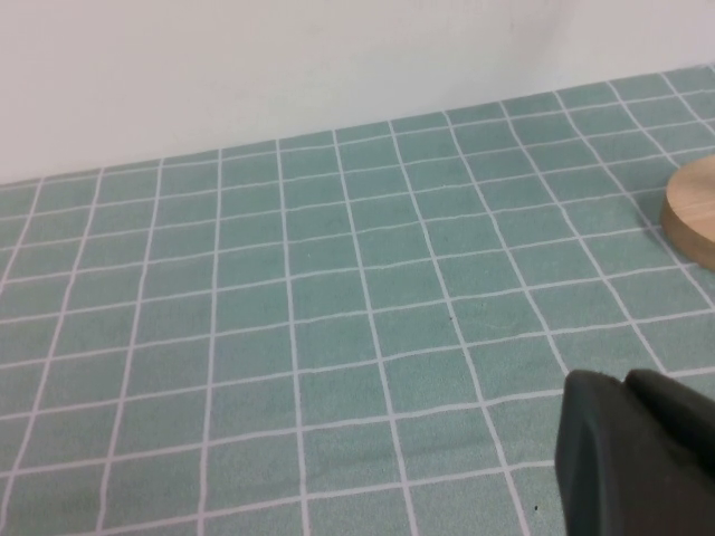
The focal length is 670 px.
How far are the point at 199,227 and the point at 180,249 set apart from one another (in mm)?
30

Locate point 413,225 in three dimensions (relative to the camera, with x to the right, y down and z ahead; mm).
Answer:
(50, -41, 532)

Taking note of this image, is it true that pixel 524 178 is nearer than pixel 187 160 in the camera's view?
Yes

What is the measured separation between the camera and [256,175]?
61.2 centimetres

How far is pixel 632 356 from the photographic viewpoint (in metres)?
0.412

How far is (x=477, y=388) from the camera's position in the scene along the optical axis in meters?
0.406

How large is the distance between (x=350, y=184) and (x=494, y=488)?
307mm

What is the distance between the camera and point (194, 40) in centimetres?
57.1

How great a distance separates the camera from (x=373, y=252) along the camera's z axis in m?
0.511

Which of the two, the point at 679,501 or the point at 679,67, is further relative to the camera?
the point at 679,67

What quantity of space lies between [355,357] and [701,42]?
47.2cm

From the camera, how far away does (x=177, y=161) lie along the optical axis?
645 mm

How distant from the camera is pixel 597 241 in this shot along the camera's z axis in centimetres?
49.4

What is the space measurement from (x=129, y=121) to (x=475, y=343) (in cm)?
37.5

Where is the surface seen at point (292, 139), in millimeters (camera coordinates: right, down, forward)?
(-56, -133, 654)

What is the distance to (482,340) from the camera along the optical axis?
43.4 centimetres

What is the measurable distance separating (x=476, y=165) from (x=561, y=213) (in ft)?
0.314

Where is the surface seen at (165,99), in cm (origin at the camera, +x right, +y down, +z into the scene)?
(-16.3, -15.7, 60.1)

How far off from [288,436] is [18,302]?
10.00 inches

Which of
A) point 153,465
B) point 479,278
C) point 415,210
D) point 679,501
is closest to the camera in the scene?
point 679,501

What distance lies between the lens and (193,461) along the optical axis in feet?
1.278

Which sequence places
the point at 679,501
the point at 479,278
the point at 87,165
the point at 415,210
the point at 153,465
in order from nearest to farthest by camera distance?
the point at 679,501, the point at 153,465, the point at 479,278, the point at 415,210, the point at 87,165

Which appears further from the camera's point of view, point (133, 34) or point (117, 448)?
point (133, 34)
